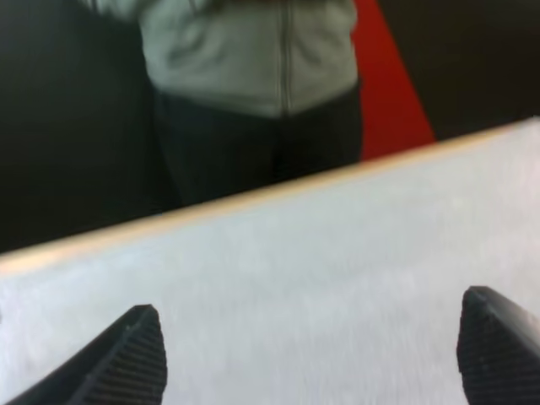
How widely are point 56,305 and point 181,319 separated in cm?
10.8

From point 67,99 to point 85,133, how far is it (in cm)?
5.1

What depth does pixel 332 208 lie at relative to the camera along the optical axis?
0.433 meters

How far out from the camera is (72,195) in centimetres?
74.5

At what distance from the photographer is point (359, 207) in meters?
0.430

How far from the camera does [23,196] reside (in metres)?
0.736

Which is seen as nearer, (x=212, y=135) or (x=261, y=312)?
(x=261, y=312)

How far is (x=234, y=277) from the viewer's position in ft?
1.353

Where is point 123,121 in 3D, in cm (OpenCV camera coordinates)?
(-21.5, -12.3, 70.7)

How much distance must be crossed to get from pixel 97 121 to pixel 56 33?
0.118 m

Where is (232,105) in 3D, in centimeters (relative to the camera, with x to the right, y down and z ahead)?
(-5.7, -12.6, 60.5)

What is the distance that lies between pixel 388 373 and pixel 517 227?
0.157 metres

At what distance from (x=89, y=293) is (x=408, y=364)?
0.256m

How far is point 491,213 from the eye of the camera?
1.363 feet

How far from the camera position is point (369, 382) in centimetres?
35.6

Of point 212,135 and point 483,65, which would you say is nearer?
point 212,135

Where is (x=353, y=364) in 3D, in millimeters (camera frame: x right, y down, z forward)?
(51, 108, 365)

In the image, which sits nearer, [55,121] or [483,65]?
[55,121]

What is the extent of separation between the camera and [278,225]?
431 mm

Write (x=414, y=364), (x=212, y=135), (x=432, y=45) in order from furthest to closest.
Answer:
(x=432, y=45) → (x=212, y=135) → (x=414, y=364)

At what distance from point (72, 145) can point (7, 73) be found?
0.386 ft

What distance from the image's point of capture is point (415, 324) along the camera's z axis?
0.375m

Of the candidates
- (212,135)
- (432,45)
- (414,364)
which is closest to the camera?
(414,364)
